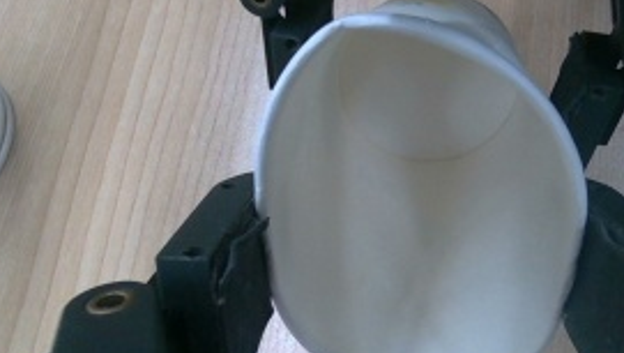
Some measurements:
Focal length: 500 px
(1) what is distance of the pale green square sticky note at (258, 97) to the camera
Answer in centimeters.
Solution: pale green square sticky note not found
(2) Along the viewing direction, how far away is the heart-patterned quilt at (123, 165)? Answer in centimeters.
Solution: no heart-patterned quilt in this image
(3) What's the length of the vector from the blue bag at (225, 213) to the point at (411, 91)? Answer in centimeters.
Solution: not in this picture
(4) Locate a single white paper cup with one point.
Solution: (420, 218)
